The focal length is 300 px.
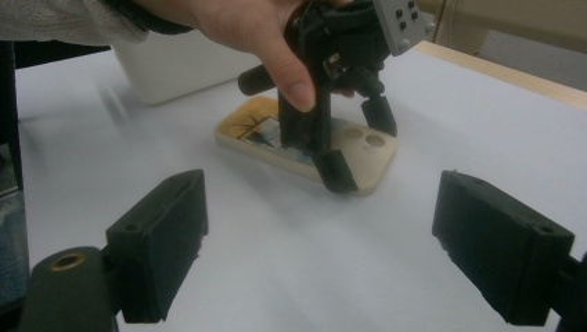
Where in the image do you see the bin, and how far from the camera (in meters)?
(172, 68), 0.341 meters

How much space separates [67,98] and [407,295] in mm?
433

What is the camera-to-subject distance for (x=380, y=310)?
0.585 feet

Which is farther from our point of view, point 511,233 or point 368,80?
point 368,80

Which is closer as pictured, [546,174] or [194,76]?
[546,174]

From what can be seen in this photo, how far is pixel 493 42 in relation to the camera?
83.95 inches

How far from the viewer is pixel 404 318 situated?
174 mm

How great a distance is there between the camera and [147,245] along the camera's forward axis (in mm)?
62

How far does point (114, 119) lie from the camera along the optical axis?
33.7 cm

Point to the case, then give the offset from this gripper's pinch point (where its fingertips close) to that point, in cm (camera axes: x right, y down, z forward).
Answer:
(290,161), offset (-1.1, -1.1, 15.0)

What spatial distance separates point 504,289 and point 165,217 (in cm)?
8.3

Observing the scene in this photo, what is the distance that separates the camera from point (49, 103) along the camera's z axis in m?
0.367

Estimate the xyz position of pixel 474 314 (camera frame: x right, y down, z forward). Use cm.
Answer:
(10.6, 8.7, 17.5)

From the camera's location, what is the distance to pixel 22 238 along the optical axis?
0.240 metres

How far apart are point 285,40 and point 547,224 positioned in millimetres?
181

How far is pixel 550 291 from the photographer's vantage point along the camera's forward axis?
68 mm

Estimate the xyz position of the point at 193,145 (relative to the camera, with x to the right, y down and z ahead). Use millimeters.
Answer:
(-99, -20, 298)

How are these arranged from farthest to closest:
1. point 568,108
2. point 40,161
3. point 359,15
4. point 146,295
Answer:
point 568,108 > point 40,161 > point 359,15 > point 146,295

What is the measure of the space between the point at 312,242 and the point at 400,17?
0.160 m
